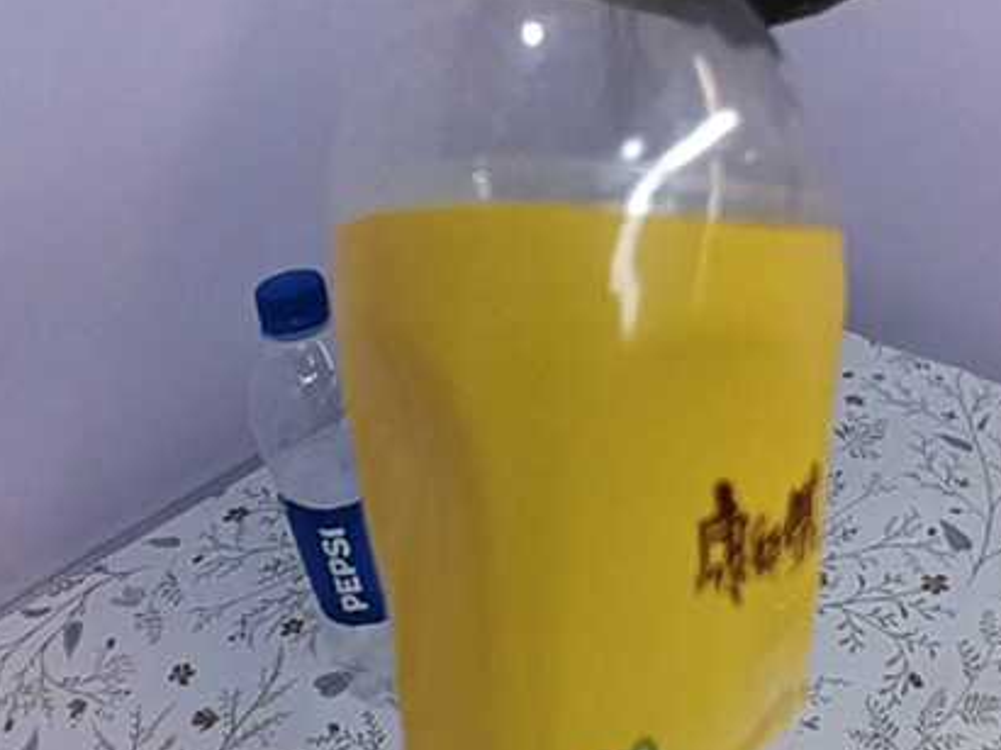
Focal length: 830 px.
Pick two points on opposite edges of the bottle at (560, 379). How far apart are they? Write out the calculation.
Real size ~ 3.4 cm
Endpoints: (344, 379), (836, 379)
Size in the image = 836 - 344 = 492 px
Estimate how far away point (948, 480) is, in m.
0.561
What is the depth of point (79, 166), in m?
0.448
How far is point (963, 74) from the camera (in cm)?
63.5
